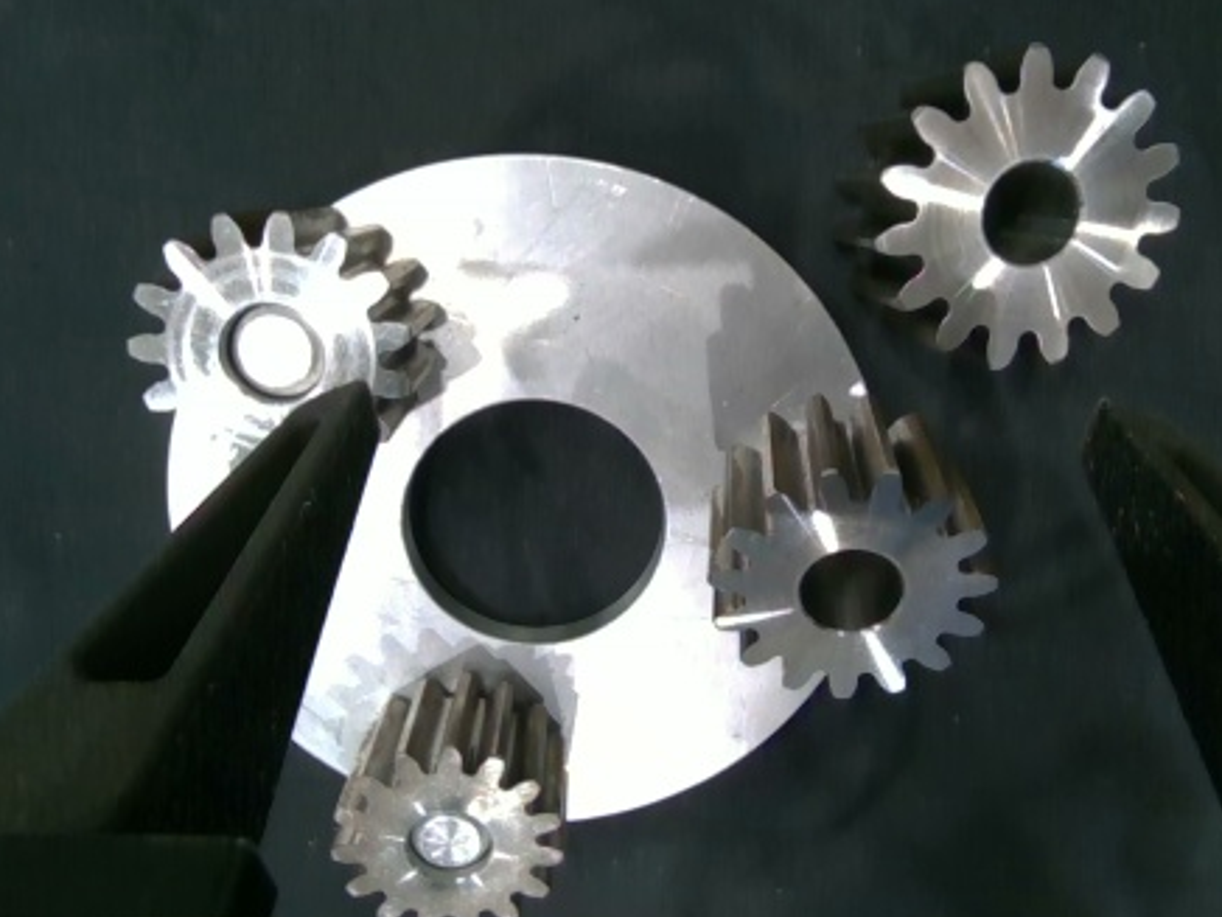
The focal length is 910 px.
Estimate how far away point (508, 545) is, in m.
0.184
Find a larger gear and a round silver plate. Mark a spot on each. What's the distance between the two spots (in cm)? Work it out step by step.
Larger gear: at (1027, 203), depth ≈ 15.3 cm
Round silver plate: at (601, 281), depth ≈ 16.4 cm
Difference in the image plane ≈ 7.3 cm
Depth difference = 16.4 − 15.3 = 1.1 cm
Straight-line distance = √(difference in the image plane² + depth difference²) = √(7.3² + 1.1²) = 7.4 cm
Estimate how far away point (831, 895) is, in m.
0.217
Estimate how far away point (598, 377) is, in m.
0.169
